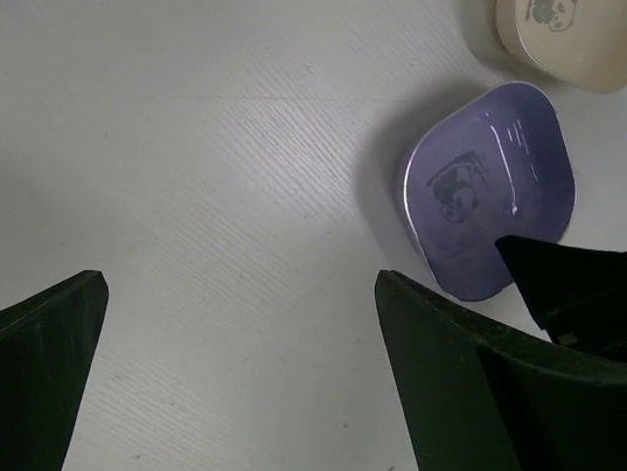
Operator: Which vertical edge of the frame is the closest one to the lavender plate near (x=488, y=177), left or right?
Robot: right
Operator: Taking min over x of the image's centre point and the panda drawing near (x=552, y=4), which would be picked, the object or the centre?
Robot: the centre
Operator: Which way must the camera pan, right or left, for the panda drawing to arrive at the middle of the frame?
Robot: right
